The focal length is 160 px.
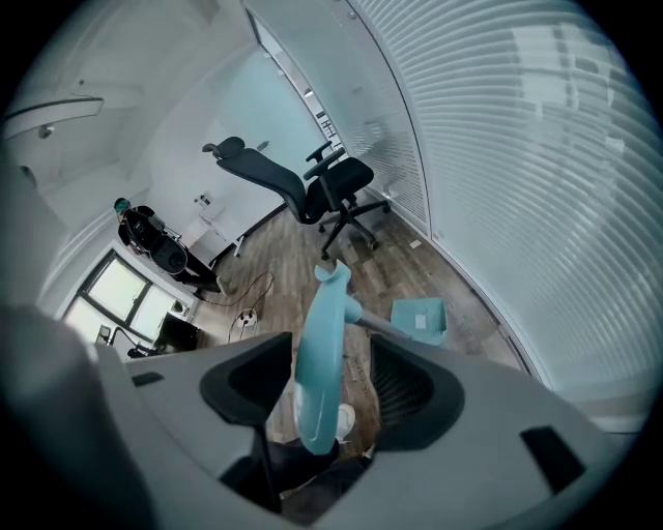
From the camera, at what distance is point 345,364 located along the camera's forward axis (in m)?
0.688

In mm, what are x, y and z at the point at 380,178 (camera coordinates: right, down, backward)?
(381, -636, -1108)

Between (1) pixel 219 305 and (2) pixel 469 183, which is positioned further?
(1) pixel 219 305

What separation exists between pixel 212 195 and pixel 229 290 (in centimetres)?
167.6

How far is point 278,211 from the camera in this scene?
266.4 centimetres

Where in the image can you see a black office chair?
[312,187]

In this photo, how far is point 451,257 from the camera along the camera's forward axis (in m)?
0.683

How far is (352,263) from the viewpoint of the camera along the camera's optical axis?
1072 millimetres

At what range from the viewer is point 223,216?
242.5 centimetres

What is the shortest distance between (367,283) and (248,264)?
1.719 metres

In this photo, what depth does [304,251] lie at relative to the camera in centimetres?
149.4

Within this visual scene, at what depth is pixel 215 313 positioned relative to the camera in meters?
1.630

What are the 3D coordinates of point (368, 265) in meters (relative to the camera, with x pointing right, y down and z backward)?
(0.236, 0.037, -0.996)

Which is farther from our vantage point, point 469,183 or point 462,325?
point 462,325

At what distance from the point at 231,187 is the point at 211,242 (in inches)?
48.65

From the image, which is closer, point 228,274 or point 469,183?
point 469,183

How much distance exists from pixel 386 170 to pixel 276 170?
75.3 centimetres

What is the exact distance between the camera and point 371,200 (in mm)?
1451
